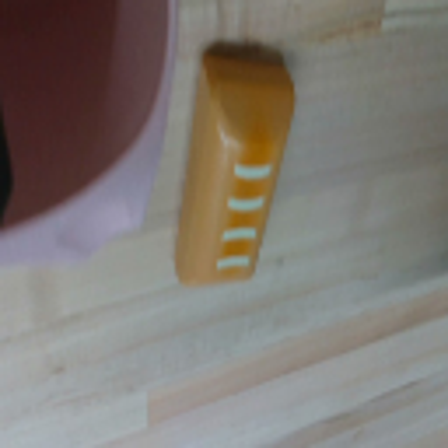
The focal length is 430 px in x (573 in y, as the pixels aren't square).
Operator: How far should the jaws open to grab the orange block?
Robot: 0.043 m
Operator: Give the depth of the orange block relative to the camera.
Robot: 0.206 m
